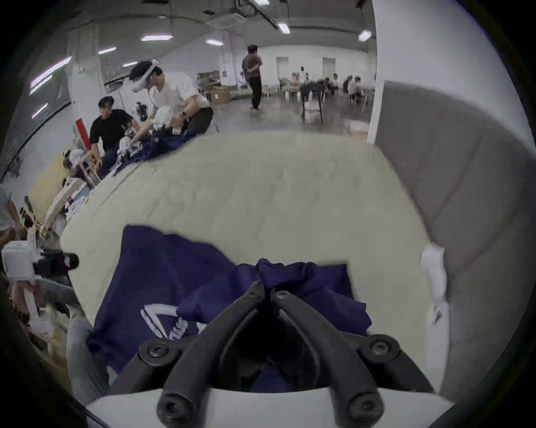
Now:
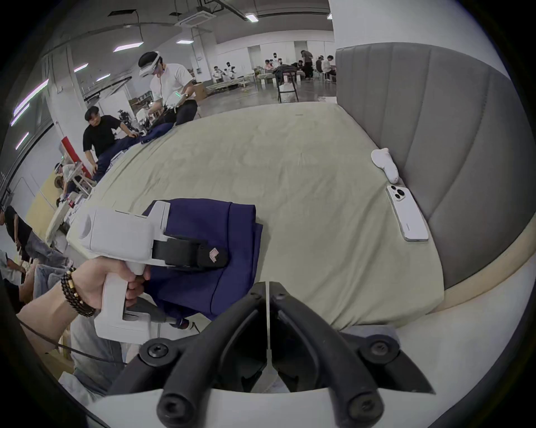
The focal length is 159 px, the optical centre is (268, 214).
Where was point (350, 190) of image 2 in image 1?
[388, 317]
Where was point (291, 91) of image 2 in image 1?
[317, 110]
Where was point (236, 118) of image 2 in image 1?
[255, 147]
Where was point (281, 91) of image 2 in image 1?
[306, 108]
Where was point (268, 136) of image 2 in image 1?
[295, 195]
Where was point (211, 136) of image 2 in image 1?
[221, 171]
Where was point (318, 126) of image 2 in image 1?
[359, 185]
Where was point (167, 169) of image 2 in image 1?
[161, 213]
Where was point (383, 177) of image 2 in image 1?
[426, 289]
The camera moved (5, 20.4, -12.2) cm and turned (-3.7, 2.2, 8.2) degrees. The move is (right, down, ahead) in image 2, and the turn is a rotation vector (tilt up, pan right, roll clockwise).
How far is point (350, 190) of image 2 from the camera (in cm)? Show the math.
Same point in image 1: (388, 317)
Lens distortion: too large to triangulate
Estimated depth ≈ 34.0 cm
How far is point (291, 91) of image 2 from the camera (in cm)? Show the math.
Same point in image 1: (317, 110)
Lens distortion: too large to triangulate
Estimated depth ≈ 233.0 cm
